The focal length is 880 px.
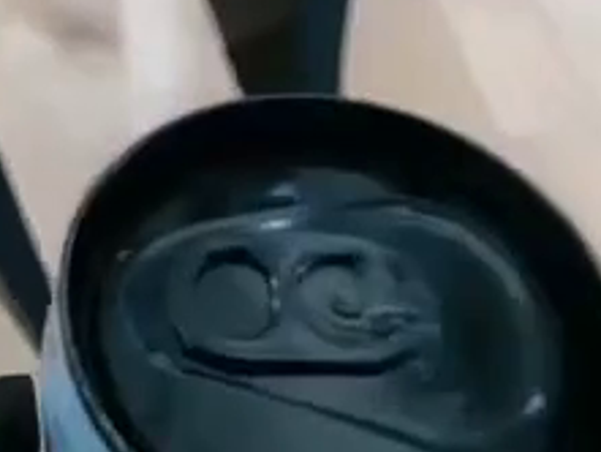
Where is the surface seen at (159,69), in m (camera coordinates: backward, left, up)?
(-0.339, 0.055, 0.060)

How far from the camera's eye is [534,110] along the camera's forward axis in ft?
1.208

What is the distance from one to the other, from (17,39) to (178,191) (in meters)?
0.264

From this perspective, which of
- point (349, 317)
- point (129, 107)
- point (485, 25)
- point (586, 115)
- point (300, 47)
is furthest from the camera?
point (485, 25)

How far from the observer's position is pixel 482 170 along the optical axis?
10.4cm

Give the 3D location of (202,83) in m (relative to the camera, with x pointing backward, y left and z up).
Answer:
(-0.339, 0.038, 0.054)

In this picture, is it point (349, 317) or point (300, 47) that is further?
point (300, 47)

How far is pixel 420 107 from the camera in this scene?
35.5 cm

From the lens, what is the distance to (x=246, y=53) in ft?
0.735

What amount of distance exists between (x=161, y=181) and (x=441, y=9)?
32.8 centimetres

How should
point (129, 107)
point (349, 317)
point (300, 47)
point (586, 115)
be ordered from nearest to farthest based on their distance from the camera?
point (349, 317), point (300, 47), point (129, 107), point (586, 115)

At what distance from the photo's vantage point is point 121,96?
0.324 metres

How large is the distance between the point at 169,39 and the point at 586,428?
0.948ft

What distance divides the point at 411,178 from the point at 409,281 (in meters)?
0.014

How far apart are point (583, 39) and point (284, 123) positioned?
0.339 metres

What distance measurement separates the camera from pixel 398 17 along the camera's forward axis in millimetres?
392

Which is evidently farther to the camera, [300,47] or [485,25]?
[485,25]

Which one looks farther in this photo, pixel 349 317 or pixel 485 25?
pixel 485 25

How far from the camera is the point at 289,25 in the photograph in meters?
0.208

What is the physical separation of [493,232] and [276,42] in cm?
12.2

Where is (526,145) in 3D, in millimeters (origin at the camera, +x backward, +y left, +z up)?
(-353, -87, 31)

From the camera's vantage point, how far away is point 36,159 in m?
0.296

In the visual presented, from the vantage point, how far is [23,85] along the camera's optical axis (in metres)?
0.318
